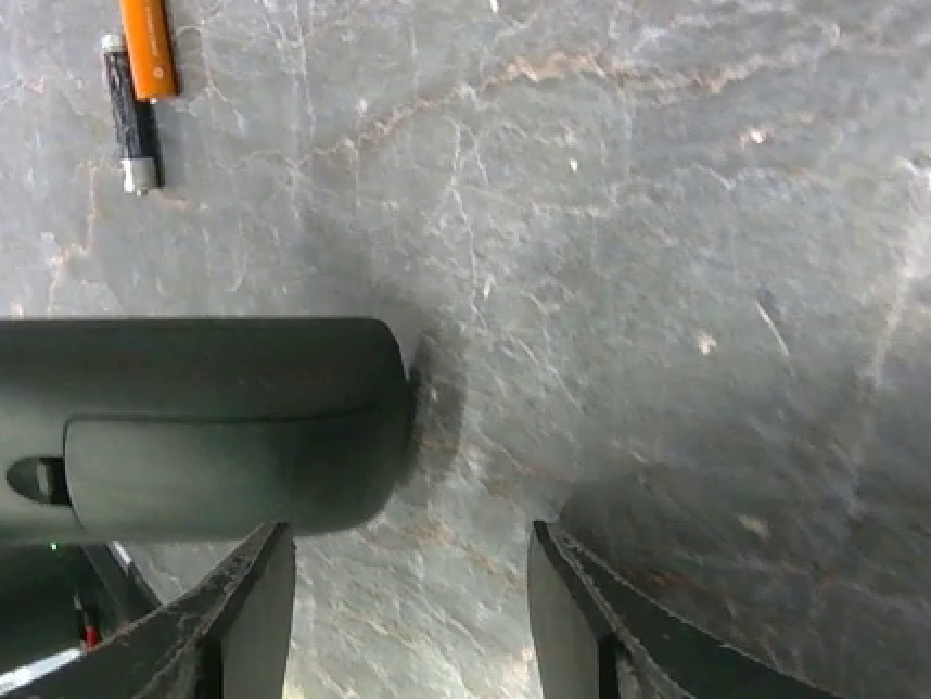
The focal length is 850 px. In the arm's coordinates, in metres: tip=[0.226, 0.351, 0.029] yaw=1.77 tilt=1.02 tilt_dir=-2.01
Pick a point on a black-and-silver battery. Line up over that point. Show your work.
Black-and-silver battery: pixel (133, 116)
Spot straight below the gripper: (495, 509)
Gap right in the picture ≈ -0.140 m
Gap up in the picture ≈ 0.072 m
Picture right, in the arm's axes = (cos(yaw), sin(yaw)) = (cos(1.77), sin(1.77)) = (-0.198, 0.980)
Picture up, in the arm's axes = (-sin(yaw), cos(yaw)) = (-0.980, -0.198)
Move = gap right × picture right + gap up × picture up = -0.140 × (-0.198, 0.980) + 0.072 × (-0.980, -0.198) = (-0.043, -0.151) m
New position = tip + move = (0.226, 0.351) + (-0.043, -0.151) = (0.183, 0.200) m
Distance to move = √((-0.043)² + (-0.151)²) = 0.157 m
Already lined up (within 0.02 m)? 0.157 ≥ 0.02, so no
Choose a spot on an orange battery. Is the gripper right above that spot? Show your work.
Orange battery: pixel (144, 46)
Spot straight below the gripper: (495, 509)
Gap right in the picture ≈ -0.122 m
Gap up in the picture ≈ 0.089 m
Picture right, in the arm's axes = (cos(yaw), sin(yaw)) = (cos(1.77), sin(1.77)) = (-0.198, 0.980)
Picture up, in the arm's axes = (-sin(yaw), cos(yaw)) = (-0.980, -0.198)
Move = gap right × picture right + gap up × picture up = -0.122 × (-0.198, 0.980) + 0.089 × (-0.980, -0.198) = (-0.063, -0.137) m
New position = tip + move = (0.226, 0.351) + (-0.063, -0.137) = (0.163, 0.214) m
Distance to move = √((-0.063)² + (-0.137)²) = 0.151 m
Lined up (within 0.02 m)? 0.151 ≥ 0.02, so no
